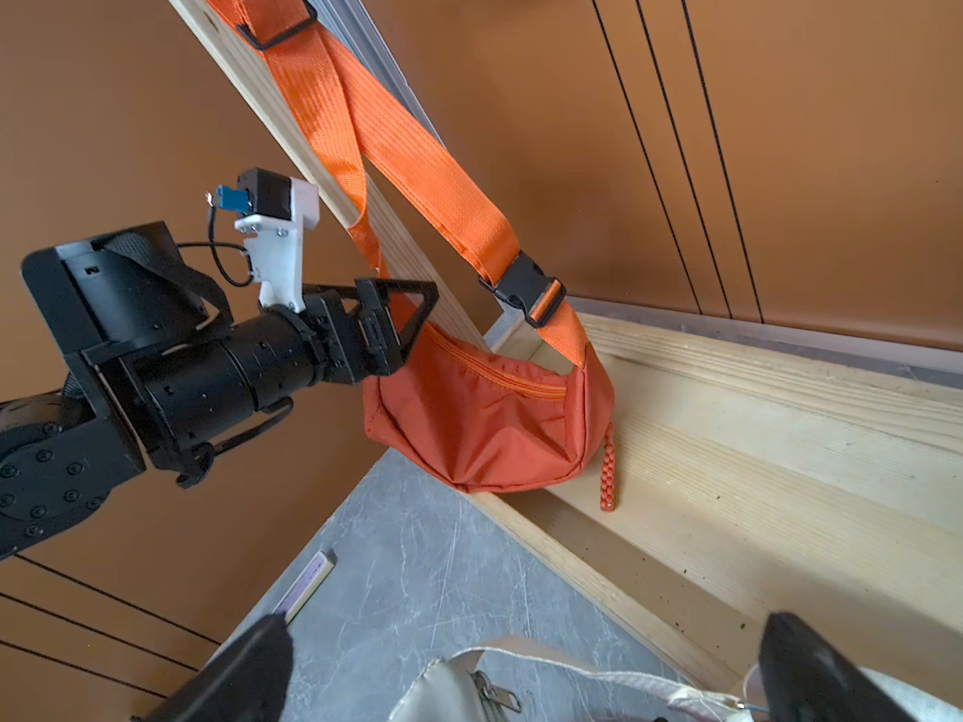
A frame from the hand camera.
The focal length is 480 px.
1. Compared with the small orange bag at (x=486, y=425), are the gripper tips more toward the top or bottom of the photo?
Bottom
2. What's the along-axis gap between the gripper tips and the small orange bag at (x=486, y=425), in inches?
12.7 inches
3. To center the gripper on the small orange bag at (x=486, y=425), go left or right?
Left
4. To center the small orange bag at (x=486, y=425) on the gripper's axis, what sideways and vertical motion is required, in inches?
Left by 1.7 inches and down by 6.4 inches
